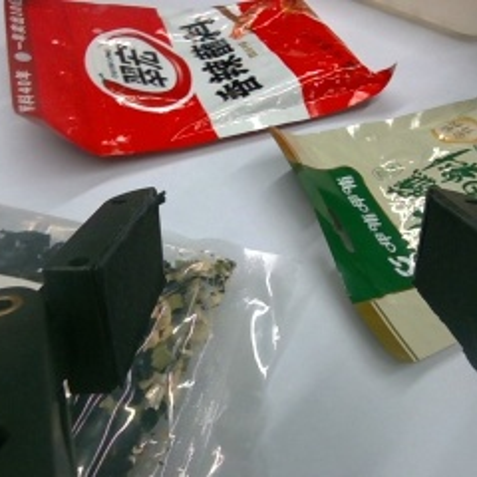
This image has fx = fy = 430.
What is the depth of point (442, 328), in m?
0.179
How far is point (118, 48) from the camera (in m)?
0.279
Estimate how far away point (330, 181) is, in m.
0.221
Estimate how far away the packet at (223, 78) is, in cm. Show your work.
True size ~ 21.6 cm
Endpoints: (10, 78), (388, 78)
Size in pixels = 388 - 10 = 378 px
Distance = focal length * true size / size in pixels = 430 * 21.6 / 378 = 24.6 cm
